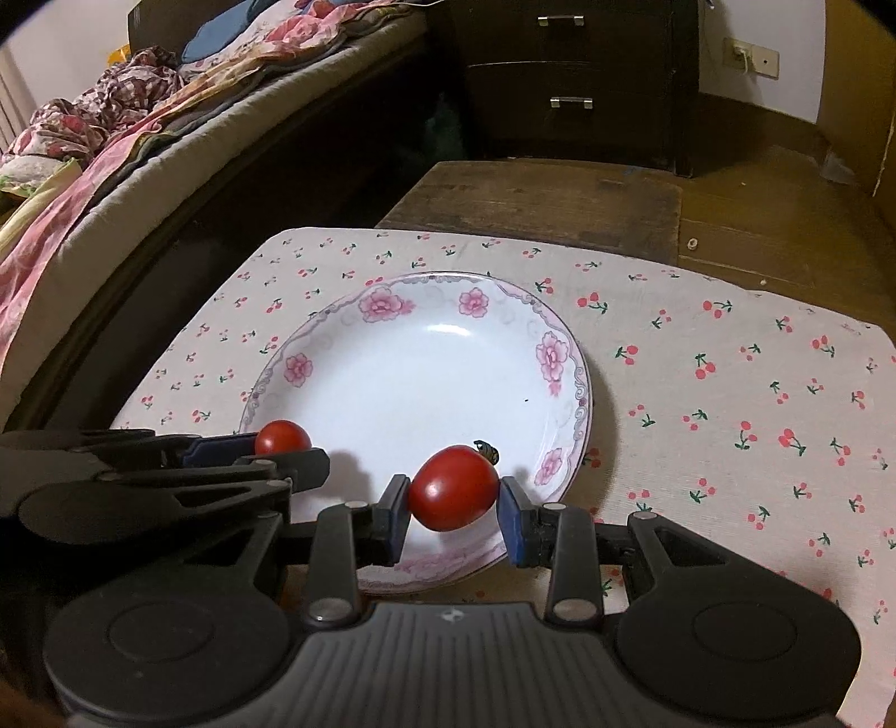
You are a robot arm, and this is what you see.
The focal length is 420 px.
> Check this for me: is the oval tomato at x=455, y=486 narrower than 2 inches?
yes
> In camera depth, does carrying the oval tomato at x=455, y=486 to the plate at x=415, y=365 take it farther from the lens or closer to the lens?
farther
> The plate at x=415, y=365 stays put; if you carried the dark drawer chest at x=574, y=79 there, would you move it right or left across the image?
left
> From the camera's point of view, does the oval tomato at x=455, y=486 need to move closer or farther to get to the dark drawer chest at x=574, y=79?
farther
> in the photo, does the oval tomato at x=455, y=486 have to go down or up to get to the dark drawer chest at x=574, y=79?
up
